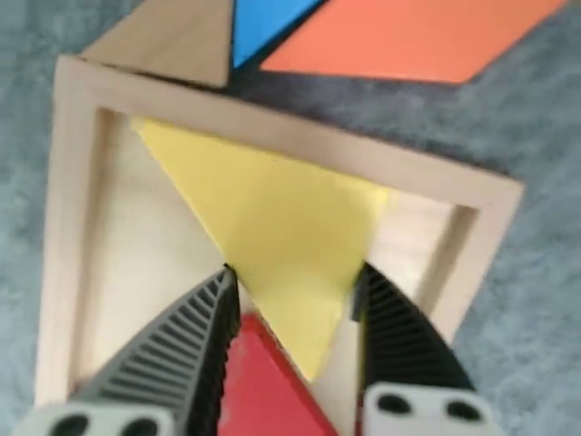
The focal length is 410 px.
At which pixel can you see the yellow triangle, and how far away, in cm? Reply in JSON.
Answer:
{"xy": [272, 213], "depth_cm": 11.2}

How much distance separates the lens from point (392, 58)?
0.307ft

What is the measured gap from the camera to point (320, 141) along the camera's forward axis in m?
0.104

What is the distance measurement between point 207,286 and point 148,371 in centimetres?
3.0

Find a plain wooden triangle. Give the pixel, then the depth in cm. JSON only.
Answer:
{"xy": [172, 41], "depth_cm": 9.4}

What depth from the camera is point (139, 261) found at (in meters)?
0.122

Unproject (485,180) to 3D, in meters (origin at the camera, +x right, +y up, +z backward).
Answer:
(0.051, 0.010, -0.108)

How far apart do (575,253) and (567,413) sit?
66 mm

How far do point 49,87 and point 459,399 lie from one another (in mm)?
117

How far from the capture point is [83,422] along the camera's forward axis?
0.234ft

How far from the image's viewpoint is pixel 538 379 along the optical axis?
0.140m

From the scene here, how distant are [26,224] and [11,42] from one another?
0.050m

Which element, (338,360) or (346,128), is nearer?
(346,128)

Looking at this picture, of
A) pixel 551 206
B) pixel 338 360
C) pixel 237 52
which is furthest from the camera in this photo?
pixel 338 360

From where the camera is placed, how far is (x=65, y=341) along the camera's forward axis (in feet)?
0.416

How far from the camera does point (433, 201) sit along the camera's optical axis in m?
0.113

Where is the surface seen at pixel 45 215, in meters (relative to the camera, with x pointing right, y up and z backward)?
(-0.070, 0.001, -0.119)

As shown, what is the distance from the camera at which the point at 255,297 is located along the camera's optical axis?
122mm
